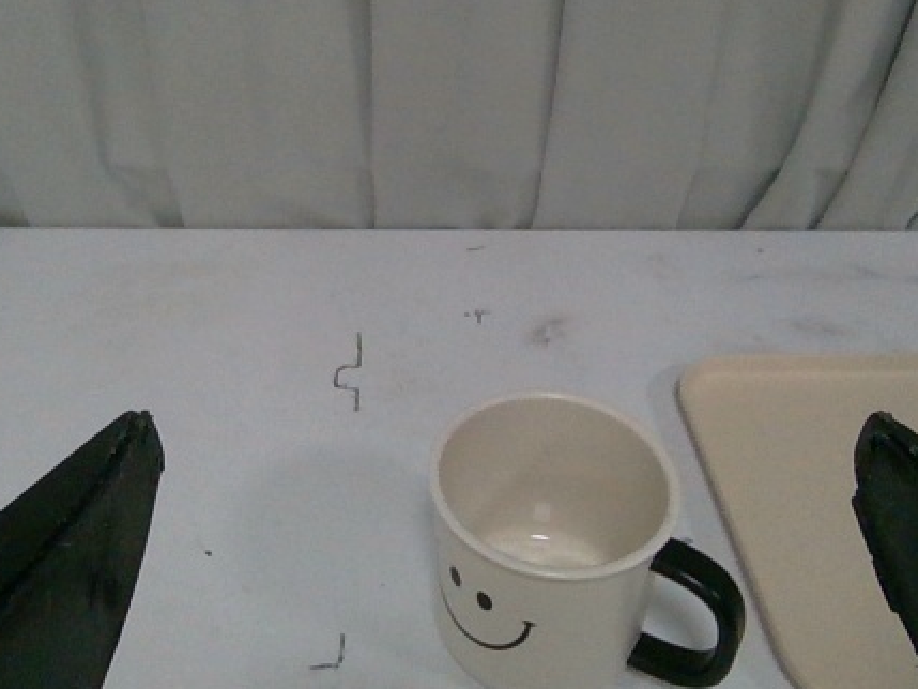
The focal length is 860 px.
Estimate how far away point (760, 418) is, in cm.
47.7
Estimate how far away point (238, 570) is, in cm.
38.8
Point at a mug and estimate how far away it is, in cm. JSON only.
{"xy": [551, 583], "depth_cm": 28.8}
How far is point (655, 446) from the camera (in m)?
0.338
